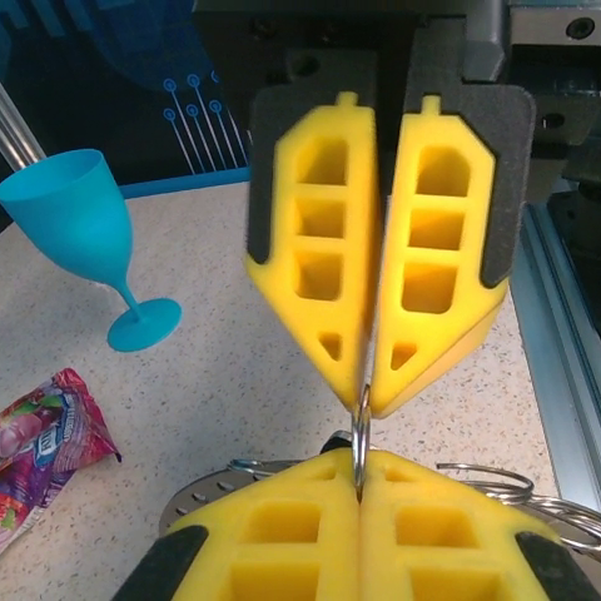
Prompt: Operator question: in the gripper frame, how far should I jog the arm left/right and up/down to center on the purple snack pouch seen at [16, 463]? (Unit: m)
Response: 0.226 metres left / 0.167 metres down

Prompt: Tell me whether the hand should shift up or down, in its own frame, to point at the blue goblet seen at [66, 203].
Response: down

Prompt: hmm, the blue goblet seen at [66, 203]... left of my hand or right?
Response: left

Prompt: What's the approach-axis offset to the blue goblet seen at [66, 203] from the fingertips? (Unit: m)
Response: 0.278 metres

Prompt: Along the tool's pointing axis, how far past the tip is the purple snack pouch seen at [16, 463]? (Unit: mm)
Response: 162 millimetres

